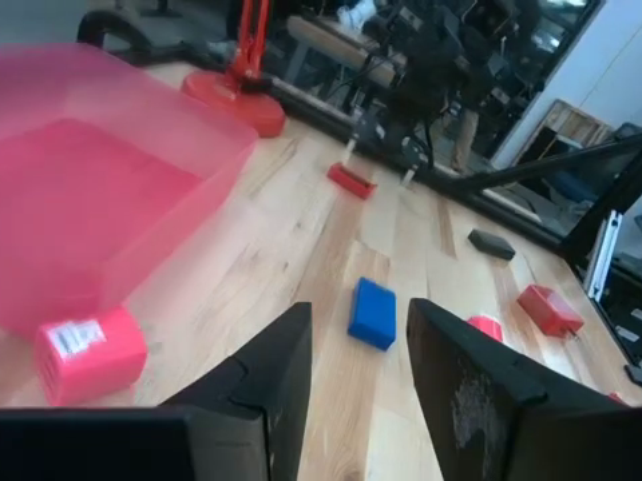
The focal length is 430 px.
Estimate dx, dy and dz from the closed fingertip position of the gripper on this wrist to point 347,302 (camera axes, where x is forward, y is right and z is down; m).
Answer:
(0.264, 0.011, 0.033)

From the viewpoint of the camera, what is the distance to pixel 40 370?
205 mm

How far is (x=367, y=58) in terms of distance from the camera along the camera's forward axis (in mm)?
1986

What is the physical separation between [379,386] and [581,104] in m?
4.963

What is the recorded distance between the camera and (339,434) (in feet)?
0.856

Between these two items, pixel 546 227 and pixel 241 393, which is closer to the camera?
pixel 241 393

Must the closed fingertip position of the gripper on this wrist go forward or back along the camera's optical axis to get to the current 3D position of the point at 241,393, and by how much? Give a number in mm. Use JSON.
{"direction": "back", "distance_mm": 48}

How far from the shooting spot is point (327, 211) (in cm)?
49.7

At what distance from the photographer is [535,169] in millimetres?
697

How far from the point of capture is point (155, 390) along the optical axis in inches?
9.16

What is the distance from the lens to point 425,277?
0.473 meters

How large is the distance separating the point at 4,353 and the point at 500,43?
57.4 cm

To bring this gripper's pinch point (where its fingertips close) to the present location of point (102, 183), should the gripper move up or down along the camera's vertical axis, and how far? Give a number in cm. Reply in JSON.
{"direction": "up", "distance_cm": 6.7}

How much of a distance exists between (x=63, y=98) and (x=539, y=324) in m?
0.552

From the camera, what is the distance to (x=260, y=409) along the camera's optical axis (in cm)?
5.7

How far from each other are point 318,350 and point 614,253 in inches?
27.78

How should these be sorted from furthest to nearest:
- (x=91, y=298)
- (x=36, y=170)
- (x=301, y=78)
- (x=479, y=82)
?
(x=301, y=78), (x=479, y=82), (x=36, y=170), (x=91, y=298)

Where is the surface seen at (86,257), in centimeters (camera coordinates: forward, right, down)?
(28.7, -15.6, 1.1)

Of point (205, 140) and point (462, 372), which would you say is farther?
point (205, 140)

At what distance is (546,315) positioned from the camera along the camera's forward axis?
489mm

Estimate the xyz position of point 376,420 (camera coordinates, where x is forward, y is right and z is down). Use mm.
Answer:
(282, 36, 118)

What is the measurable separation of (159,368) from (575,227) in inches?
28.82

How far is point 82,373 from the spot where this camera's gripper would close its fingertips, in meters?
0.149

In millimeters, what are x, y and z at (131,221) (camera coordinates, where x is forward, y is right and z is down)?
(335, -146, -15)

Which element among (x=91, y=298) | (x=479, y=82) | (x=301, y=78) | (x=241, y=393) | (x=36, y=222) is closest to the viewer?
(x=241, y=393)

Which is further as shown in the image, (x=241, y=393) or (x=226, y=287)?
(x=226, y=287)

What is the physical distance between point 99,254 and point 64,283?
0.099 meters
